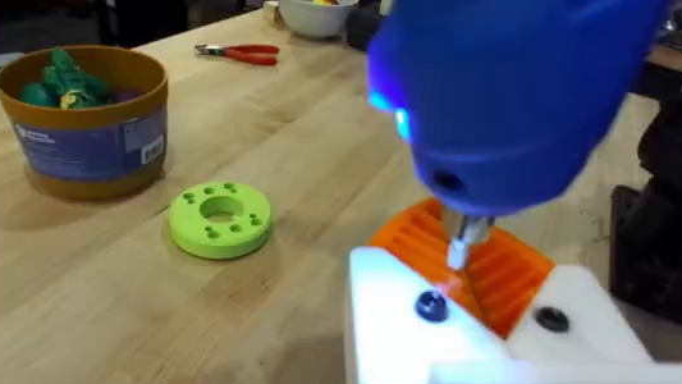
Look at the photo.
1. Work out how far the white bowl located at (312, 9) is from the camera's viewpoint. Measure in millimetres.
around 803 millimetres
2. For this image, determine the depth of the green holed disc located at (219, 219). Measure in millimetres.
around 417 millimetres
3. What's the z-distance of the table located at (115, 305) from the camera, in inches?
around 13.1 inches
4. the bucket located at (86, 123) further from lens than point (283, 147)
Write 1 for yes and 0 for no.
0
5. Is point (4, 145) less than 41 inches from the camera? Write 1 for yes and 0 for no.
1
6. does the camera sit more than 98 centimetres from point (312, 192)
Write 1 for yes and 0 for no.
0
